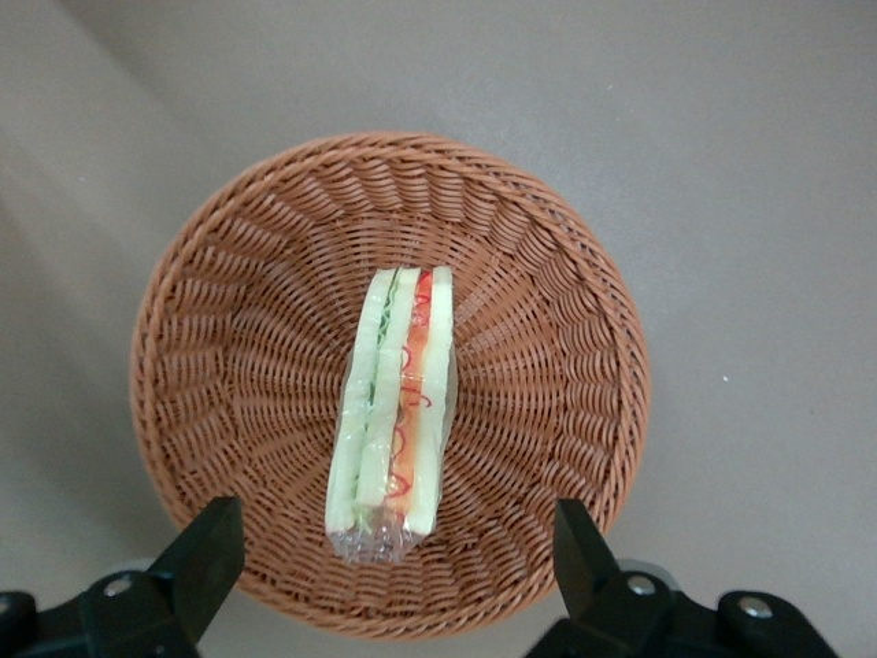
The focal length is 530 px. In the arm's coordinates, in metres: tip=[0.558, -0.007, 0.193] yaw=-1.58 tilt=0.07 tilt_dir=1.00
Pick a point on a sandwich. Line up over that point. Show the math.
Sandwich: at (395, 411)
Going straight down, the gripper lands at: (426, 425)
Gap right in the image ≈ -0.015 m
Gap up in the image ≈ 0.006 m
Image right, in the arm's axes = (cos(yaw), sin(yaw)) = (cos(-1.58), sin(-1.58)) = (-0.009, -1.000)
Image up, in the arm's axes = (-sin(yaw), cos(yaw)) = (1.000, -0.009)
Move = gap right × image right + gap up × image up = -0.015 × (-0.009, -1.000) + 0.006 × (1.000, -0.009) = (0.006, 0.015) m
Target = tip + move = (0.558, -0.007) + (0.006, 0.015) = (0.564, 0.008) m
Distance to move = √(0.006² + 0.015²) = 0.016 m
Lined up before moving (within 0.02 m)? 0.016 < 0.02, so yes
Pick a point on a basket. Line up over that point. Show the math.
Basket: at (206, 288)
Going straight down, the gripper lands at: (426, 425)
Gap right in the image ≈ -0.134 m
Gap up in the image ≈ 0.063 m
Image right, in the arm's axes = (cos(yaw), sin(yaw)) = (cos(-1.58), sin(-1.58)) = (-0.009, -1.000)
Image up, in the arm's axes = (-sin(yaw), cos(yaw)) = (1.000, -0.009)
Move = gap right × image right + gap up × image up = -0.134 × (-0.009, -1.000) + 0.063 × (1.000, -0.009) = (0.064, 0.133) m
Target = tip + move = (0.558, -0.007) + (0.064, 0.133) = (0.622, 0.126) m
Distance to move = √(0.064² + 0.133²) = 0.148 m
Lined up before moving (within 0.02 m)? 0.148 ≥ 0.02, so no
